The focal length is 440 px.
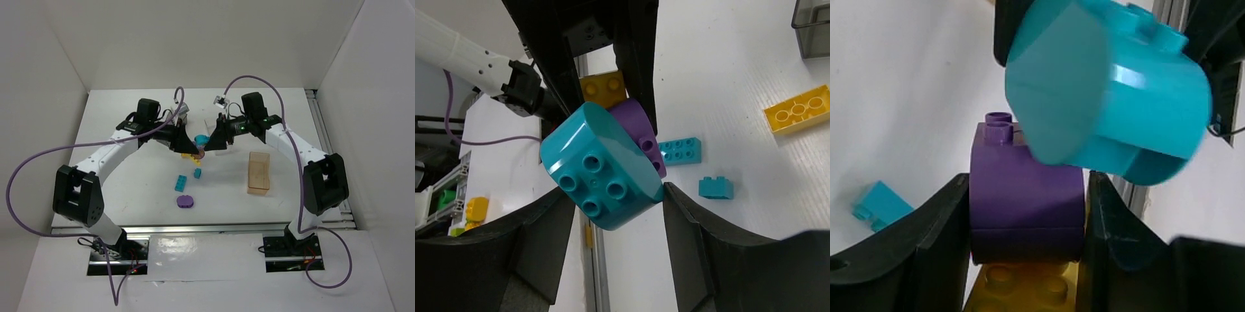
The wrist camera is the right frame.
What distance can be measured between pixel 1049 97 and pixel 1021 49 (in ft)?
0.096

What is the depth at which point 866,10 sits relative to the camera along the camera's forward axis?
32.4cm

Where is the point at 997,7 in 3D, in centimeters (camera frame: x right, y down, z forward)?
(-1.3, -4.8, 14.0)

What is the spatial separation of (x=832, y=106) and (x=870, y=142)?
3.6 centimetres

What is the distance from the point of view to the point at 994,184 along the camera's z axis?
12.4 cm

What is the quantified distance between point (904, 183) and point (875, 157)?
28mm

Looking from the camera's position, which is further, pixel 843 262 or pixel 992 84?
pixel 992 84

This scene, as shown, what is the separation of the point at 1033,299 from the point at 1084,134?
0.173 feet

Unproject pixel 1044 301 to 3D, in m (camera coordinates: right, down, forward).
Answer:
(0.002, 0.040, 0.123)

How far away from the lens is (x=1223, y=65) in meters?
0.536

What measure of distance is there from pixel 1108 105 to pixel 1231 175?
1.668ft

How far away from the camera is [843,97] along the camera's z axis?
306 mm

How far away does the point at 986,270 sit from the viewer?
132 millimetres

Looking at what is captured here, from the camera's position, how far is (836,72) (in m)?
0.305

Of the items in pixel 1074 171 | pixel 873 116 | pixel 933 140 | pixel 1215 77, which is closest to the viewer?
pixel 1074 171

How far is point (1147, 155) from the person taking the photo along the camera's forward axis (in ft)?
0.349

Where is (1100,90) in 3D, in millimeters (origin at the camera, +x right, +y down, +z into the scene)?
(13, -14, 94)

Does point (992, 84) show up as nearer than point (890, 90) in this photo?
No

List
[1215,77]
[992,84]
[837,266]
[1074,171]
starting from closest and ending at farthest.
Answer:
[837,266] → [1074,171] → [992,84] → [1215,77]

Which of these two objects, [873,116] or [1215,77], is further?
[1215,77]

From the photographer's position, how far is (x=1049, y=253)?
0.128 meters

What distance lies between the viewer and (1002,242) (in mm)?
126
